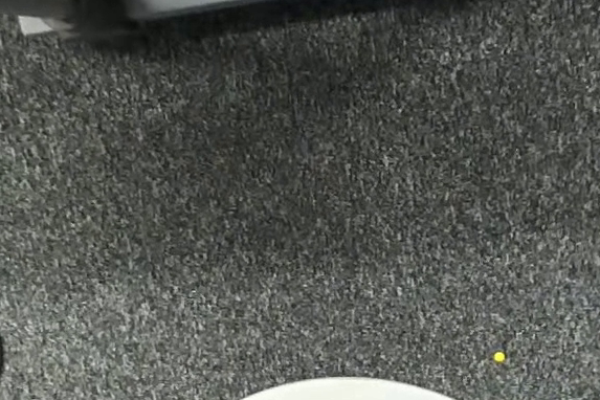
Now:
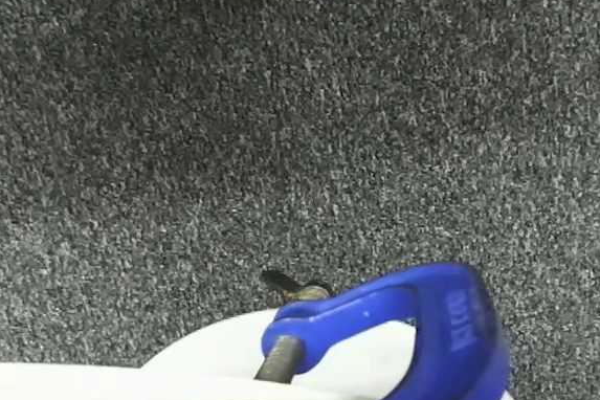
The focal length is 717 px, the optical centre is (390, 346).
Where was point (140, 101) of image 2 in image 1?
[229, 182]
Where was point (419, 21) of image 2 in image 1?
[492, 129]
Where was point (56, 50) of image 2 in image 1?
[156, 133]
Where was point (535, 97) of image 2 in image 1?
[595, 203]
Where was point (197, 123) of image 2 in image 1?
[278, 205]
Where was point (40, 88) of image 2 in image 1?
[138, 165]
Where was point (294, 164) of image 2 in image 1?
[364, 248]
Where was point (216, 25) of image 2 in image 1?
[304, 121]
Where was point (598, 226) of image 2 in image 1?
out of view
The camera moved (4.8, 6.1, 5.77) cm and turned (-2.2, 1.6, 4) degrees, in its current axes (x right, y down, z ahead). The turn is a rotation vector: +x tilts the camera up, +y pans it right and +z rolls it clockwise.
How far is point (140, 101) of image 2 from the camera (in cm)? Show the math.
Match in image 1: (229, 182)
Lens distortion: small
Without the rotation = (229, 182) rotated by (2.2, -1.6, -4) degrees = (194, 164)
Disparity in y = 164 - 101 = 63 px
Pixels from centre = 164 - 346 = -182 px
Depth = (focal length × move down - pixels from centre × move ahead) / disparity = (717 × 6.1 - (-182) × 5.77) / 63 = (4373.7 - (-1050.14)) / 63 = 5423.84 / 63 = 86.1 cm
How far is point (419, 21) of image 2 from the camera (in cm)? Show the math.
Match in image 1: (492, 129)
Lens distortion: small
Without the rotation = (492, 129) rotated by (2.2, -1.6, -4) degrees = (456, 93)
Disparity in y = 93 - 21 = 72 px
Pixels from centre = 93 - 346 = -253 px
Depth = (focal length × move down - pixels from centre × move ahead) / disparity = (717 × 6.1 - (-253) × 5.77) / 72 = (4373.7 - (-1459.81)) / 72 = 5833.51 / 72 = 81.0 cm
